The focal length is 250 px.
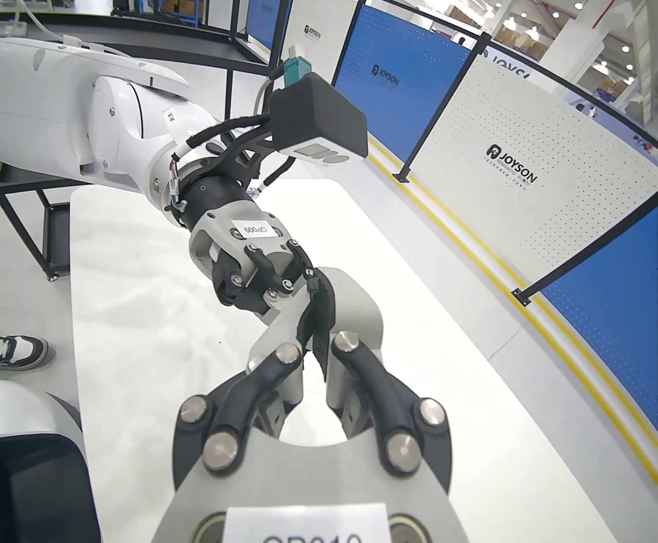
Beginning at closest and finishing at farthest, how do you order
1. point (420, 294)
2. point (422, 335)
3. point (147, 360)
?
point (147, 360), point (422, 335), point (420, 294)

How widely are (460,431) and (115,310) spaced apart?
1.669 feet

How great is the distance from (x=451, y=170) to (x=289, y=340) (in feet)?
7.024

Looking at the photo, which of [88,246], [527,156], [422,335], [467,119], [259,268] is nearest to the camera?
[259,268]

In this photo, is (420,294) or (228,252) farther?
(420,294)

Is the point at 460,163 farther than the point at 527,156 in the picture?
Yes

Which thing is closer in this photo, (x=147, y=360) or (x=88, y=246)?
(x=147, y=360)

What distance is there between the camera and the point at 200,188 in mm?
193

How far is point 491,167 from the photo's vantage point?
1.597m

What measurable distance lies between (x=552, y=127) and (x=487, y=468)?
72.37 inches

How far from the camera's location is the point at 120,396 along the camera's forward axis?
0.265 m

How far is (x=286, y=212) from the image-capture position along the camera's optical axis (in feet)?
1.759

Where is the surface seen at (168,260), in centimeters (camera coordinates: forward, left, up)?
(38.2, 23.2, 2.2)

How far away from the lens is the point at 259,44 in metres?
2.836

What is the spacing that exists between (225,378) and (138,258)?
0.224m

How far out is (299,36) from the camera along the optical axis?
2.453 metres

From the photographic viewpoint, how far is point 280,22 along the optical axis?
1.950 ft

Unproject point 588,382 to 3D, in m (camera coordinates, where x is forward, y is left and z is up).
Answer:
(1.399, -1.649, -0.640)

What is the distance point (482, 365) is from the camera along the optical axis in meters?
0.452

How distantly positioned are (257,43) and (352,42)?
148.8cm

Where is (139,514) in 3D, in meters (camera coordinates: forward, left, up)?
(0.215, 0.164, -0.217)

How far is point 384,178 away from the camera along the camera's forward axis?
6.919ft

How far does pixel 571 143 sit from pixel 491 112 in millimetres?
510
